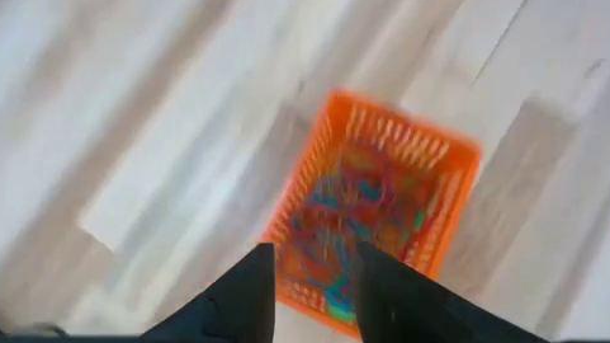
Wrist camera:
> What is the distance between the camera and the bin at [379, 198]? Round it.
12 in
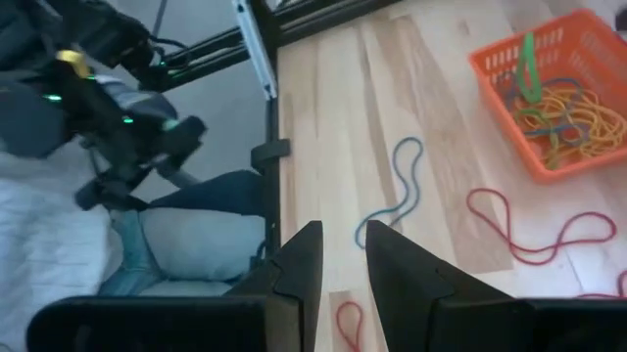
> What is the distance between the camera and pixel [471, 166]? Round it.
13 in
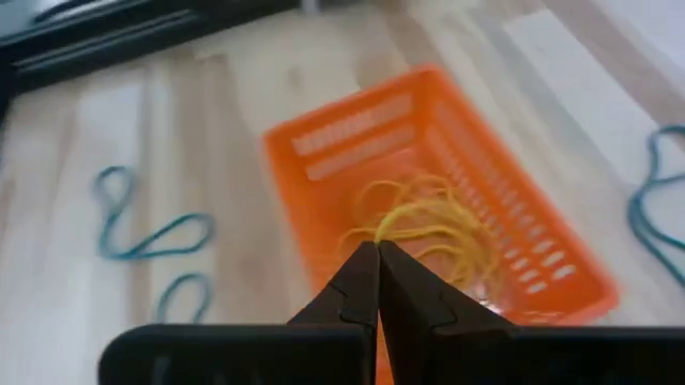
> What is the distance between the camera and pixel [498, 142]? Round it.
7 in
